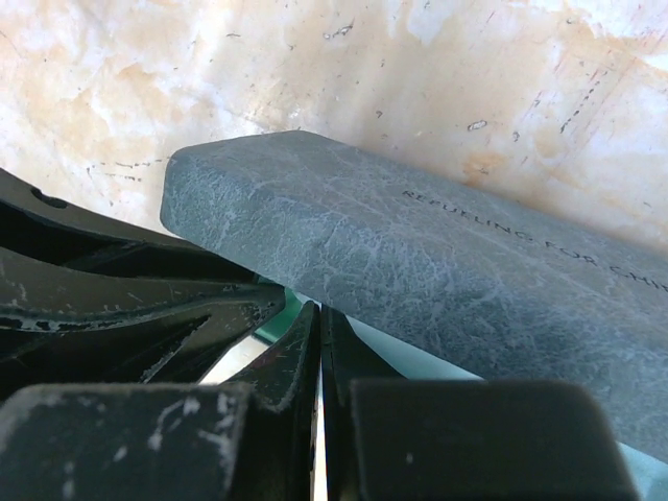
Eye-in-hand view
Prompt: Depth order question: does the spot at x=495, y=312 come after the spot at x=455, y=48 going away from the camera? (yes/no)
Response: no

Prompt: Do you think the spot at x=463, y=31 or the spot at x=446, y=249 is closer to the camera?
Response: the spot at x=446, y=249

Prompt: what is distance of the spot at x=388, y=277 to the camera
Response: ~0.071 m

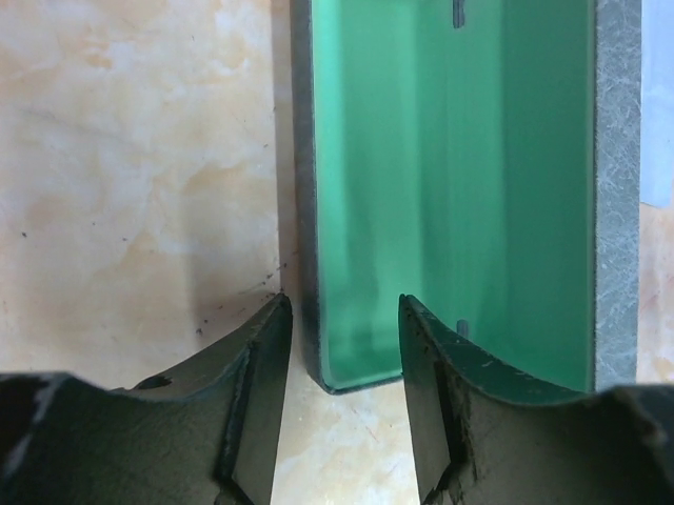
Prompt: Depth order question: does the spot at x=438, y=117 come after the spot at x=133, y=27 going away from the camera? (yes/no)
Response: yes

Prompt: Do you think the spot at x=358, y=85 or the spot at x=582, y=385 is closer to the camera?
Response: the spot at x=582, y=385

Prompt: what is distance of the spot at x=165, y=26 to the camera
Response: ~0.131 m

